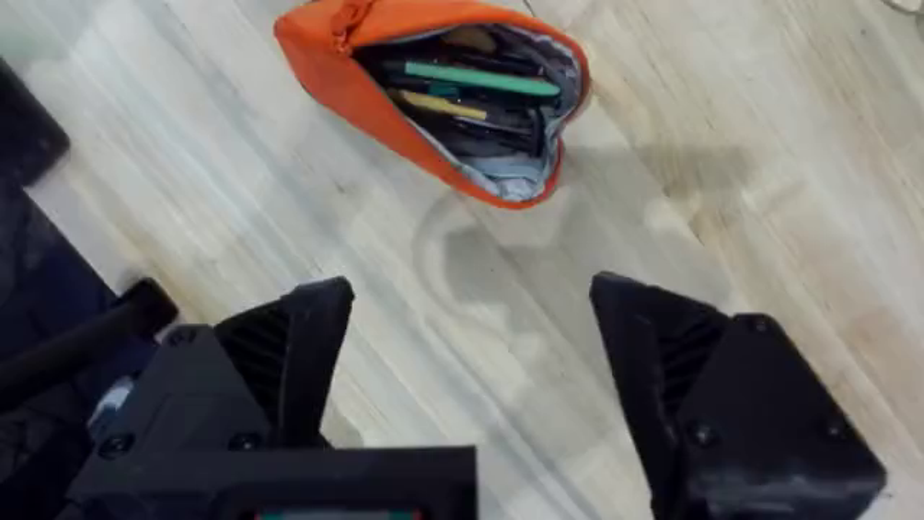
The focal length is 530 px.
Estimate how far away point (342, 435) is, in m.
0.502
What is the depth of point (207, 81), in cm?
44.3
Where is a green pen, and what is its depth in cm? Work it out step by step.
Pixel: (480, 78)
Endpoints: (404, 67), (560, 90)
Size in pixels = √((560 − 404)² + (90 − 67)²) = 158 px
True size ≈ 11.4 cm
Depth = focal length × true size / size in pixels = 530 × 11.4 / 158 = 38.2 cm
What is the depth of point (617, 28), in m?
0.401
